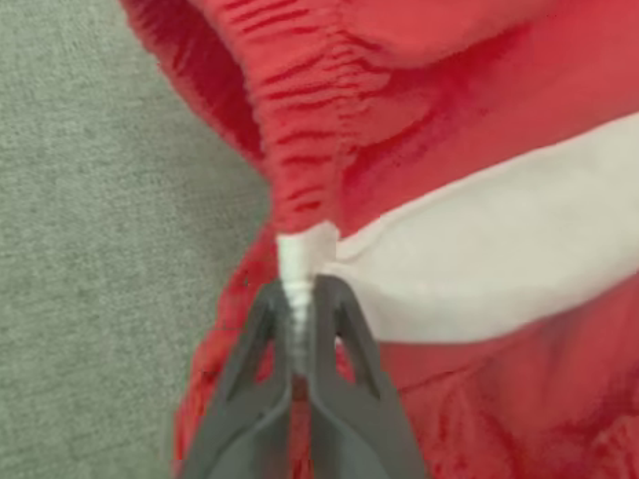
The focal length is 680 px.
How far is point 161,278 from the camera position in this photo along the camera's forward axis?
0.136 metres

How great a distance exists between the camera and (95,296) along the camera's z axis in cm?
13.1

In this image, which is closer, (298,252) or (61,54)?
(298,252)

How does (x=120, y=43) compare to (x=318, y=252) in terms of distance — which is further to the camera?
(x=120, y=43)

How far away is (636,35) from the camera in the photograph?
0.472 feet

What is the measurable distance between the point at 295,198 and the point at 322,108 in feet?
0.050

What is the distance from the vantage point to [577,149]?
0.135 metres

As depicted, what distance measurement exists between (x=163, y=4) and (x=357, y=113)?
4.5 centimetres

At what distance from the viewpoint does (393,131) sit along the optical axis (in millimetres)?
122

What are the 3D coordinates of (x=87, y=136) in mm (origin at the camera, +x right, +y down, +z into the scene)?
(-54, -24, 155)

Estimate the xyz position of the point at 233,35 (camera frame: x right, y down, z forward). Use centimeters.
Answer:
(-1.3, -3.2, 10.6)

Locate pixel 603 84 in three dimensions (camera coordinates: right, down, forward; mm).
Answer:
(57, -31, 138)

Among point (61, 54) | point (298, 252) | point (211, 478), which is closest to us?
point (211, 478)

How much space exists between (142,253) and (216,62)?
42mm

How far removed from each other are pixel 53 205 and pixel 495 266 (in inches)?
3.60

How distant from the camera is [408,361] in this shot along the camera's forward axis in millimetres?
123

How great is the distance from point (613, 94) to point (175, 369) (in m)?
0.102

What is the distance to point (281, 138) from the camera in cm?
10.6

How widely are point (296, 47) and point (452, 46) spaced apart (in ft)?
0.092

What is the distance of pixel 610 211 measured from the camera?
0.131 metres

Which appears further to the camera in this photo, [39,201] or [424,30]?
[39,201]

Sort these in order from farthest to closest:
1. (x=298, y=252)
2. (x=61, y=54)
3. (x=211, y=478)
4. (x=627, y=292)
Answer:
(x=61, y=54) → (x=627, y=292) → (x=298, y=252) → (x=211, y=478)

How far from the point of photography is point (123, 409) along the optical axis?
0.119 m
